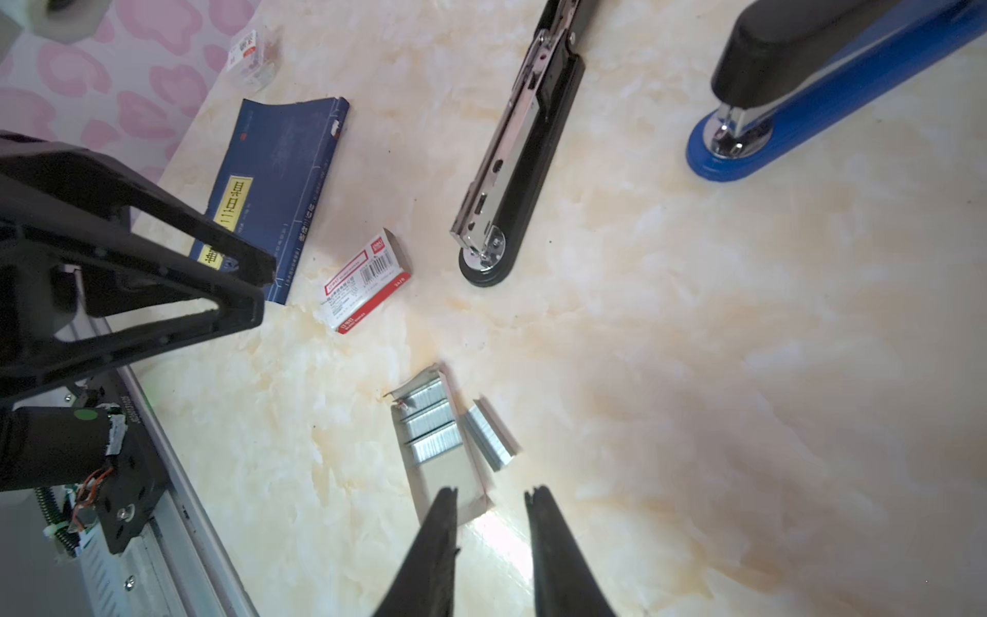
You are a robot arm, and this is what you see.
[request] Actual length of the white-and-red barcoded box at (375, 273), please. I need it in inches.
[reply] Roughly 2.8 inches
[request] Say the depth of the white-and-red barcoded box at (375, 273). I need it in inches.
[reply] Roughly 9.5 inches
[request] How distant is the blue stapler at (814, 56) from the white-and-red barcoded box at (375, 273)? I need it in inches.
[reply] Roughly 9.3 inches
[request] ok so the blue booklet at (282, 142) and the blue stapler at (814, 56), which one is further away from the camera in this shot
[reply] The blue booklet
